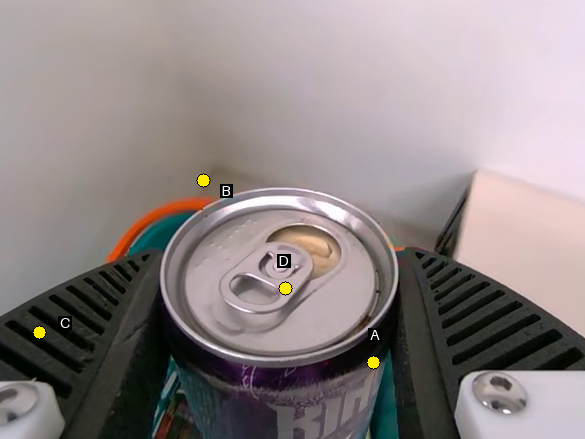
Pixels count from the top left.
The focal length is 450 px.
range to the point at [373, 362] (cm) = 10
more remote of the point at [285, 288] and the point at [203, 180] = point at [203, 180]
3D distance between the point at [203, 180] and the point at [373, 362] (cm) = 55
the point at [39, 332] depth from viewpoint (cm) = 9
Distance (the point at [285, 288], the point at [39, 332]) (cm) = 5
